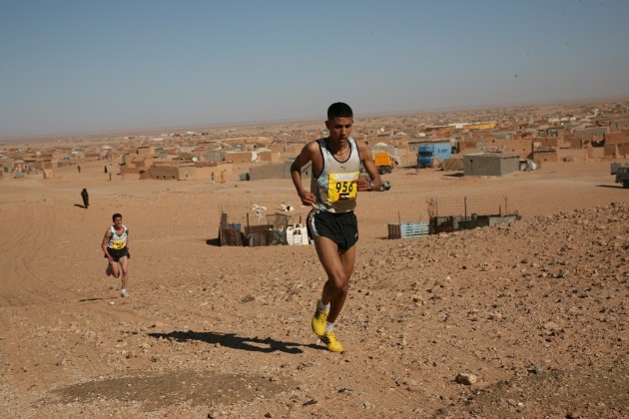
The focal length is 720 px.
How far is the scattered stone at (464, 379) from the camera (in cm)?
510.9
